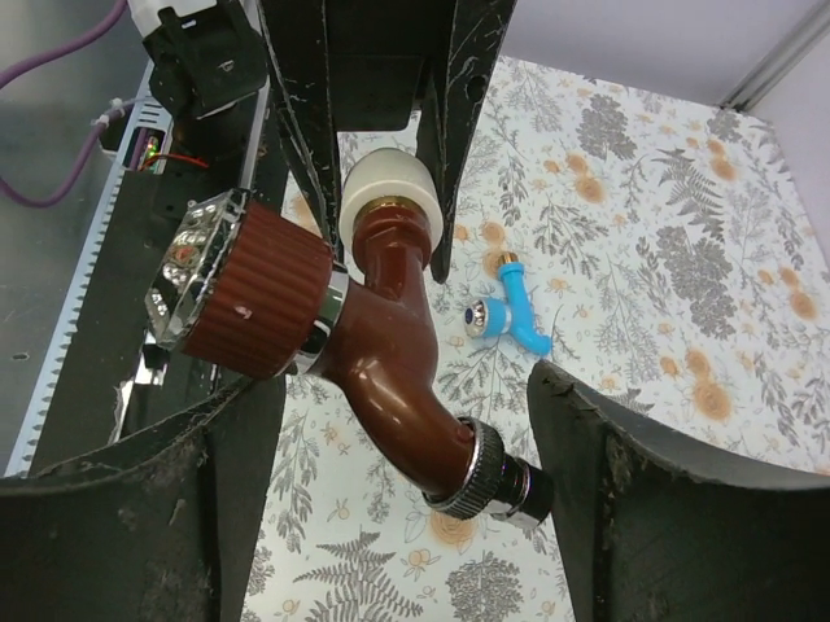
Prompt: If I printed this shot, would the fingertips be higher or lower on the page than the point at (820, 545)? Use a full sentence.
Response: In the shot, the fingertips appear higher than the point at (820, 545).

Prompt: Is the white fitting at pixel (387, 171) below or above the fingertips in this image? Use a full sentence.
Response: In the image, the white fitting at pixel (387, 171) is above the fingertips.

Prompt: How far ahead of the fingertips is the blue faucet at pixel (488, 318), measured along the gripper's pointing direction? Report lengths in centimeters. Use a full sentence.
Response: Measured along the approach axis, the fingertips are short of the blue faucet at pixel (488, 318) by 21.0 cm.

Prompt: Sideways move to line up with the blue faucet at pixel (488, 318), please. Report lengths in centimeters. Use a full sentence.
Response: The lateral shift required before the jaws line up with the blue faucet at pixel (488, 318) is 7.4 cm to the right.

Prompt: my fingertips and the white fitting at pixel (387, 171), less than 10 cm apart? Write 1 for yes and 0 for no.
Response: 1

